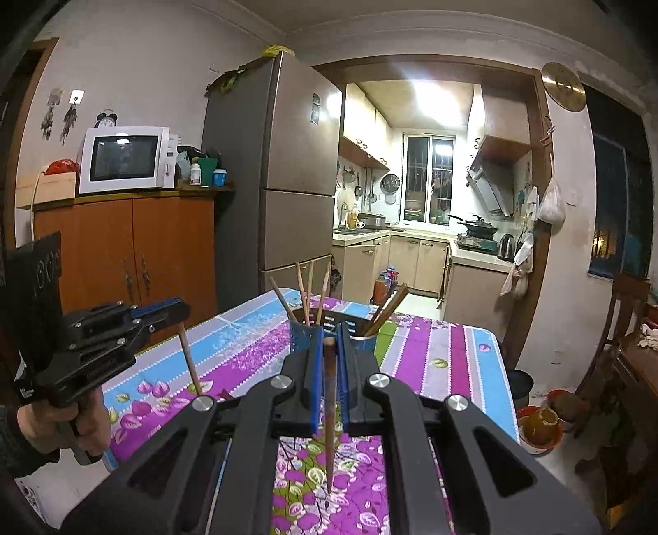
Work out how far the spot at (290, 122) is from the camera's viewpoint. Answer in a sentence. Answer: The scene depth at the spot at (290, 122) is 99.0 cm.
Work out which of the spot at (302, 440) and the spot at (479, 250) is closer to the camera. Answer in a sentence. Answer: Of the spot at (302, 440) and the spot at (479, 250), the one in front from the camera's view is the spot at (302, 440).
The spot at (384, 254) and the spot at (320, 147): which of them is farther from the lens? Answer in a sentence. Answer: Depth comparison of the spot at (384, 254) and the spot at (320, 147): the farther is the spot at (384, 254).
